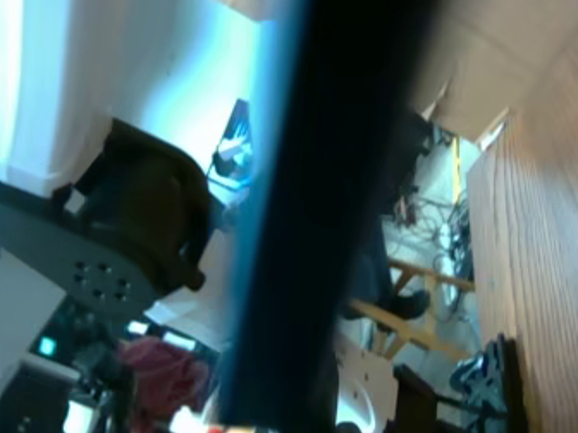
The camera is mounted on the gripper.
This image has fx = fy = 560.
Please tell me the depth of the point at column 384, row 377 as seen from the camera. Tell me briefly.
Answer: The camera is 16.1 inches from the point at column 384, row 377.
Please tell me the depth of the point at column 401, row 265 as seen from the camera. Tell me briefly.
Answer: The camera is 94.2 inches from the point at column 401, row 265.
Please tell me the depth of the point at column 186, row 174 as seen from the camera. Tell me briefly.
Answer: The camera is 13.5 inches from the point at column 186, row 174.
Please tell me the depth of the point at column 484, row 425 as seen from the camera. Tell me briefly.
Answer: The camera is 19.7 inches from the point at column 484, row 425.
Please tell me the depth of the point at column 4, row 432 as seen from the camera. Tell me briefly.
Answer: The camera is 150.1 inches from the point at column 4, row 432.
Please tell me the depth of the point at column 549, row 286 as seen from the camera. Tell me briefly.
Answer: The camera is 21.7 inches from the point at column 549, row 286.
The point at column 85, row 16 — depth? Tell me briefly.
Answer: Approximately 9.2 inches.
